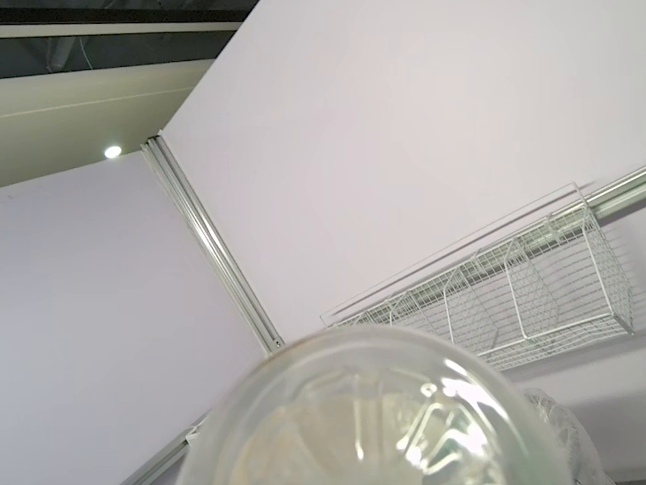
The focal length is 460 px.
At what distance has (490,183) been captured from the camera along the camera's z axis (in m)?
0.682

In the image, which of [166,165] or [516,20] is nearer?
[516,20]

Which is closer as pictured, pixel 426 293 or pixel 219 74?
pixel 426 293

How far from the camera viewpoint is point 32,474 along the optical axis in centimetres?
75.8

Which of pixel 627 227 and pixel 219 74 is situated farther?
pixel 219 74

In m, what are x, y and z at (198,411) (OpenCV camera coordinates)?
(-0.245, 0.322, 0.953)

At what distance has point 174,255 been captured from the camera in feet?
3.474

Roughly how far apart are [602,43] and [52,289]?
3.114 feet

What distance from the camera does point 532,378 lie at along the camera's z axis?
29.72 inches

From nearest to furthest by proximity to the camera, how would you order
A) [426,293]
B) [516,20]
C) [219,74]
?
[516,20], [426,293], [219,74]

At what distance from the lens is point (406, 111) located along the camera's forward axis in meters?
0.728

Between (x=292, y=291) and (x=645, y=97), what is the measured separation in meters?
0.717

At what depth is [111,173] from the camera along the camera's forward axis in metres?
1.042

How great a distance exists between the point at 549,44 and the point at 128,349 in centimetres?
86.5

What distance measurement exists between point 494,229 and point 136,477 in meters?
0.722

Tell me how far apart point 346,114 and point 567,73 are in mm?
354

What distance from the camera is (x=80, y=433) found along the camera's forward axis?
0.817 meters

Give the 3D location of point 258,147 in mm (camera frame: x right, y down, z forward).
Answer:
(-124, -179, 948)

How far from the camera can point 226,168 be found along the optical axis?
1026 mm

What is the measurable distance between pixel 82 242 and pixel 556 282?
87.1cm

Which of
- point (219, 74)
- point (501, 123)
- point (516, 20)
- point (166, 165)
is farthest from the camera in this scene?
point (166, 165)

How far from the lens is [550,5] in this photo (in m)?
0.566

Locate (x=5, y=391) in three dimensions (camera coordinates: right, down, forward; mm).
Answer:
(-501, 224, 781)
